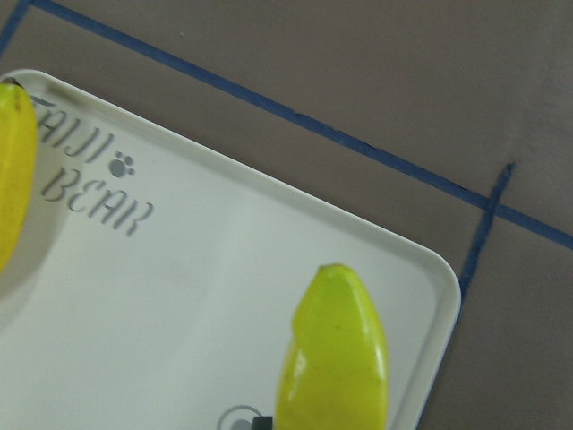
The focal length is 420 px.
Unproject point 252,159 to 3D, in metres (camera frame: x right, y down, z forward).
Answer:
(-0.027, -0.045, 0.328)

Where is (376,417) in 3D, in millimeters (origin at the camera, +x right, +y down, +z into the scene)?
(31, 68, 142)

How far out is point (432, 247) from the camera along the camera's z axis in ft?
1.044

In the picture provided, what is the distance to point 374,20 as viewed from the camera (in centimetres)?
34.5

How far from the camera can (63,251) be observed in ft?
1.031

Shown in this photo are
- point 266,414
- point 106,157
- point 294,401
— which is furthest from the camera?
point 106,157

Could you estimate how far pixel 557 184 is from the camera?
326 millimetres

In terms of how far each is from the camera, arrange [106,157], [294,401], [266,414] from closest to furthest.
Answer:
[294,401] < [266,414] < [106,157]

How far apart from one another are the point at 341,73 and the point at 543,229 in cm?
20.0

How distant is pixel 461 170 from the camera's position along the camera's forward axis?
327mm

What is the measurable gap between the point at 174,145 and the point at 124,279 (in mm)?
109

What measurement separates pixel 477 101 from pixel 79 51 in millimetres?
326

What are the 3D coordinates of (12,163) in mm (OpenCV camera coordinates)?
(-180, -35, 273)

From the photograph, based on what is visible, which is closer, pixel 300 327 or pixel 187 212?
pixel 300 327

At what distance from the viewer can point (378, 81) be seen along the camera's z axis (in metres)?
0.337

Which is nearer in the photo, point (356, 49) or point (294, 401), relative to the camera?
point (294, 401)

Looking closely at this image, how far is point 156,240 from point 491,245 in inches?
10.10

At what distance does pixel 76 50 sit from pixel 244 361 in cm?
28.2

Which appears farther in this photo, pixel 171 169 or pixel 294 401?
pixel 171 169

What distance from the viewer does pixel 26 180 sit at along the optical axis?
11.17 inches

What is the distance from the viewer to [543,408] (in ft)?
0.994

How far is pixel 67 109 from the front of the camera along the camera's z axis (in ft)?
1.083

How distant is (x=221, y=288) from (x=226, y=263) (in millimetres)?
19
